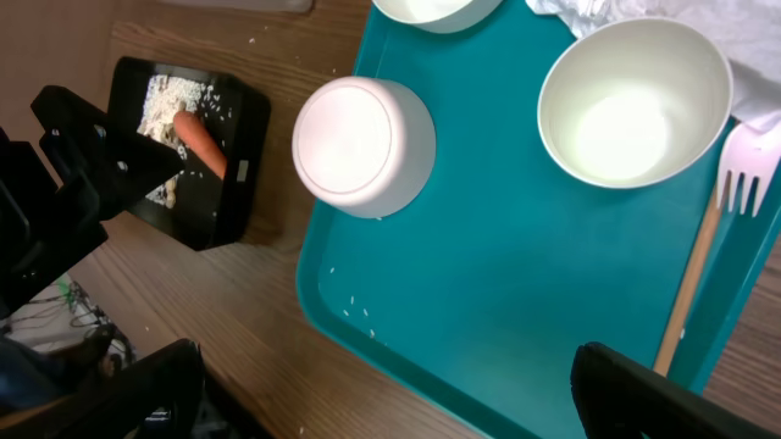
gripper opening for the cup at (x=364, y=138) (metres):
0.111
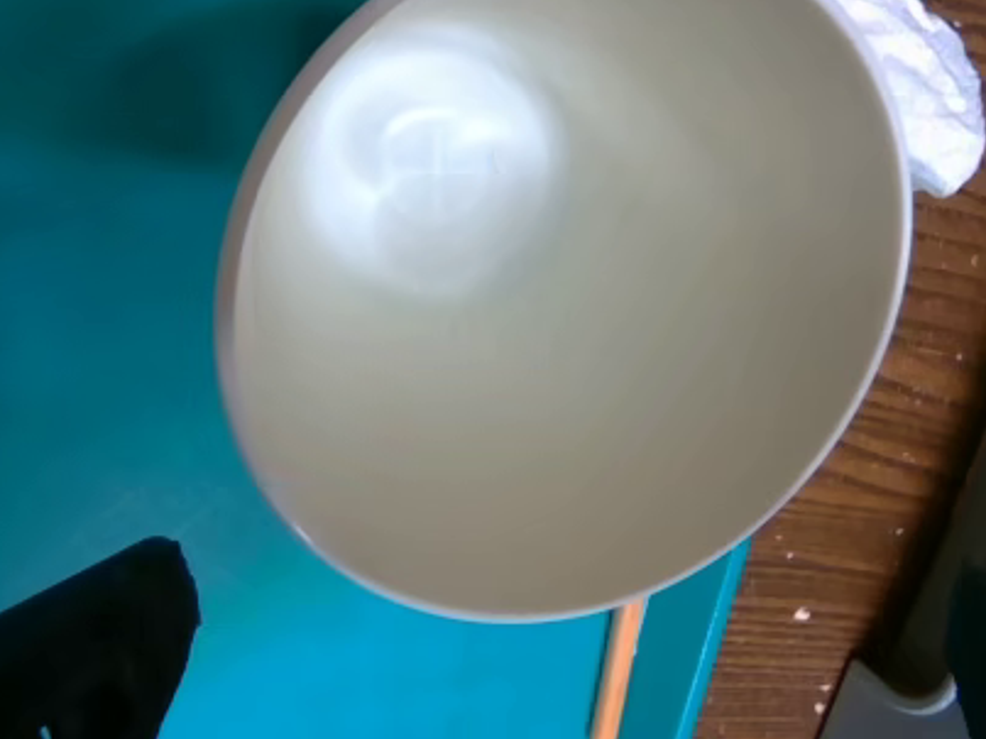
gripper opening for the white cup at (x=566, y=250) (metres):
0.073
